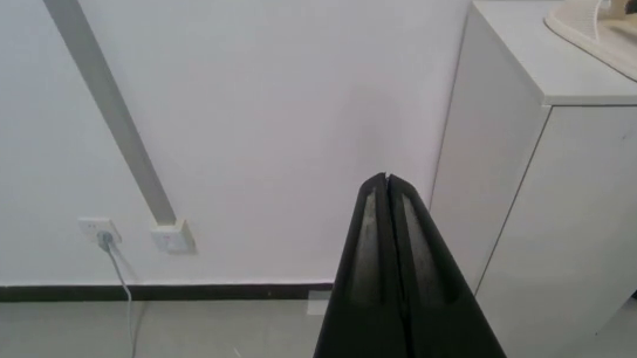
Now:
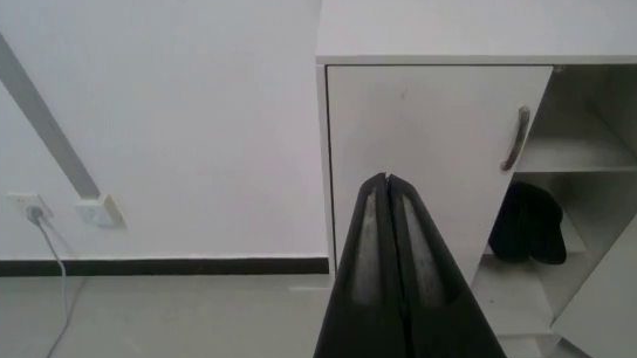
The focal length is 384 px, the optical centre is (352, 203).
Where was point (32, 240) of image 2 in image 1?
[100, 265]
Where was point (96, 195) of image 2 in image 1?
[172, 221]
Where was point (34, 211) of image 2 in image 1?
[105, 236]
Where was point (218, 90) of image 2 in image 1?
[326, 112]
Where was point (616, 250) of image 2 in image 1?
out of view
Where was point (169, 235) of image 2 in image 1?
[242, 260]
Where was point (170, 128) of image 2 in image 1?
[266, 151]
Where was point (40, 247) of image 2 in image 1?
[107, 272]
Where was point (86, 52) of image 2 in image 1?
[189, 72]
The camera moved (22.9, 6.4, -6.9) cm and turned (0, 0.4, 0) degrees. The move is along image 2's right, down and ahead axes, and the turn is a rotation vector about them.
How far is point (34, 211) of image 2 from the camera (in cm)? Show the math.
Same point in image 1: (105, 236)
Lens distortion: small
Without the rotation = (105, 236) rotated by (0, -0.4, 0) degrees = (101, 236)
Parallax in x = 101 − 34 = 67 px
Pixels from centre = 101 − 352 = -251 px
Depth = (focal length × move right − pixels from centre × move ahead) ÷ parallax = (384 × 22.9 − (-251) × (-6.9)) ÷ 67 = (8793.6 − 1731.9) ÷ 67 = 7061.7 ÷ 67 = 105.4 cm
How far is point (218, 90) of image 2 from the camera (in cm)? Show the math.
Same point in image 1: (326, 112)
Lens distortion: small
Without the rotation = (326, 112) rotated by (0, -0.4, 0) degrees = (323, 112)
Parallax in x = 323 − 218 = 105 px
Pixels from centre = 323 − 352 = -29 px
Depth = (focal length × move right − pixels from centre × move ahead) ÷ parallax = (384 × 22.9 − (-29) × (-6.9)) ÷ 105 = (8793.6 − 200.1) ÷ 105 = 8593.5 ÷ 105 = 81.8 cm
